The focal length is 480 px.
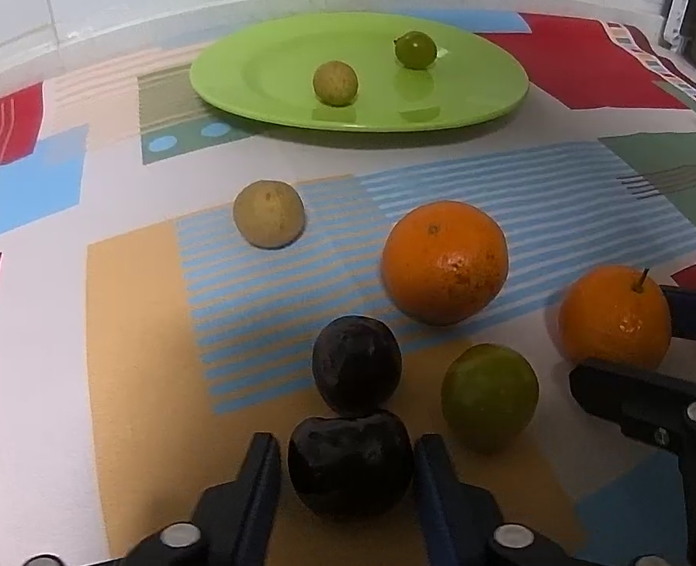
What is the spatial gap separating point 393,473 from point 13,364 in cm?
14.4

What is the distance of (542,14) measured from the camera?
1.406 ft

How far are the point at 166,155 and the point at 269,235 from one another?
0.346 feet

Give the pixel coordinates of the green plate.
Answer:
(360,71)

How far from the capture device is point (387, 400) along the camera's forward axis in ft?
0.439

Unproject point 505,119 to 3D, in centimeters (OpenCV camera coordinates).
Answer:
(9.7, -10.3, 27.2)

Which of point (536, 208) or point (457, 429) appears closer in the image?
point (457, 429)

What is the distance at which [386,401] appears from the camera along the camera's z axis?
0.134m

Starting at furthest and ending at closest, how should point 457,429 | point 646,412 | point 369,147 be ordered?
point 369,147 → point 457,429 → point 646,412

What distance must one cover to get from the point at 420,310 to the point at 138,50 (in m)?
0.324

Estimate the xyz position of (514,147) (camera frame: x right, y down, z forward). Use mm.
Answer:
(92, -76, 247)

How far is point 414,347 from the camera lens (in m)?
0.154

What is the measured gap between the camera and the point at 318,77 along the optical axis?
253 mm

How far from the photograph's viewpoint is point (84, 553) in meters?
0.103

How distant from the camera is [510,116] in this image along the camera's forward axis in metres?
0.274

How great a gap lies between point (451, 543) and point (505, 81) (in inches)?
11.03

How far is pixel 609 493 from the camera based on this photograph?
11.7cm

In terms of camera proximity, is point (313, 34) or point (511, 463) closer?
point (511, 463)
